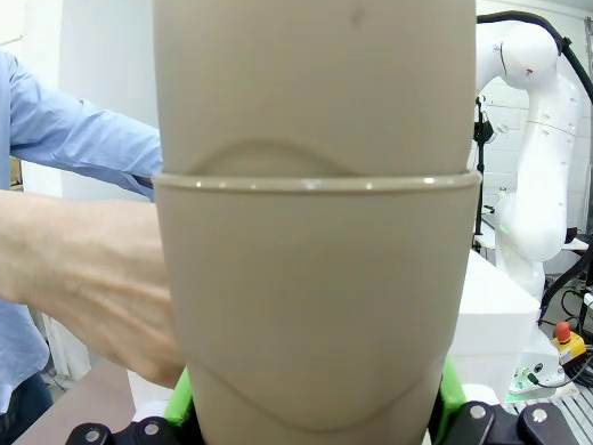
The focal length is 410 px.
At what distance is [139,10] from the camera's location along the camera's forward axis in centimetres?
242.4

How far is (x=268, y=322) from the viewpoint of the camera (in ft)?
0.240

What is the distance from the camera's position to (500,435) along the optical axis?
8.5 cm

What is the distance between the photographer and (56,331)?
184.6 cm

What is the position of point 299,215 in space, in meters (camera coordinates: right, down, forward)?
(0.000, -0.001, 0.066)

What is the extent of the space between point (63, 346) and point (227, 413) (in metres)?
2.234

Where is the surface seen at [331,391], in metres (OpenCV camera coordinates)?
(0.007, 0.033, 0.077)

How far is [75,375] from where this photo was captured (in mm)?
1915

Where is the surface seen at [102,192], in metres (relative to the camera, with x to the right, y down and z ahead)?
(-1.070, -0.172, 2.114)

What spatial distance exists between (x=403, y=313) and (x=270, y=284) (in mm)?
25

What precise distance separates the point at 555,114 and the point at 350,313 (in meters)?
0.778

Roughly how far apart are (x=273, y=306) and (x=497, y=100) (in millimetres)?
3539

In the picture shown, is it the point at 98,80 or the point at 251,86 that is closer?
the point at 251,86

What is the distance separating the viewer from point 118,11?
2.136m

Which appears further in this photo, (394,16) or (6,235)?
(6,235)

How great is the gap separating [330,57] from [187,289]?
0.051 metres

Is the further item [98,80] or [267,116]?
[98,80]

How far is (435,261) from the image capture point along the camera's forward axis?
0.074 m

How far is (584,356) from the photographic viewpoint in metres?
0.769

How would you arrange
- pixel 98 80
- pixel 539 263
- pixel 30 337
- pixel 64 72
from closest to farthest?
pixel 30 337
pixel 539 263
pixel 64 72
pixel 98 80

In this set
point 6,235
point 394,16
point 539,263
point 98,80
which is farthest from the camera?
point 98,80

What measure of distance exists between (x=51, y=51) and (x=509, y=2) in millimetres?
3563

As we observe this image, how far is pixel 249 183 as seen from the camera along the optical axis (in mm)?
67
